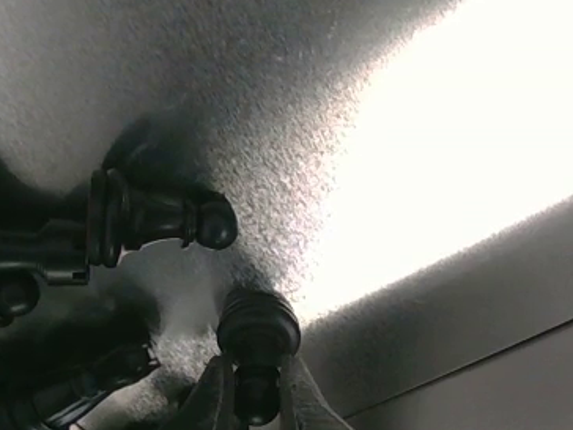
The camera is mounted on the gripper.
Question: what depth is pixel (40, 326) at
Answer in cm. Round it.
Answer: 16 cm

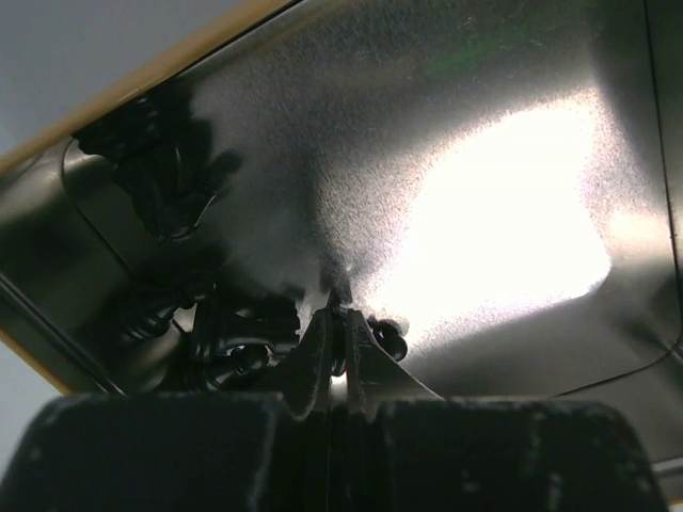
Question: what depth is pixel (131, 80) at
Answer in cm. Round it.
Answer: 8 cm

